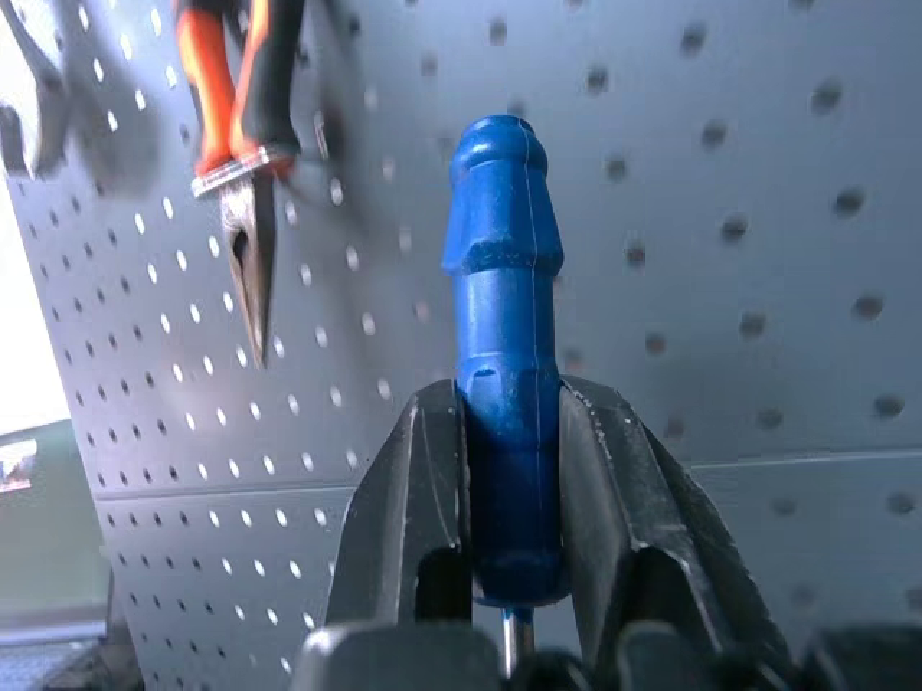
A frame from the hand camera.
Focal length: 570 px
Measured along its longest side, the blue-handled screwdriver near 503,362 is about 0.08 meters.
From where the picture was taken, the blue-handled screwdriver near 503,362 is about 0.09 meters away.
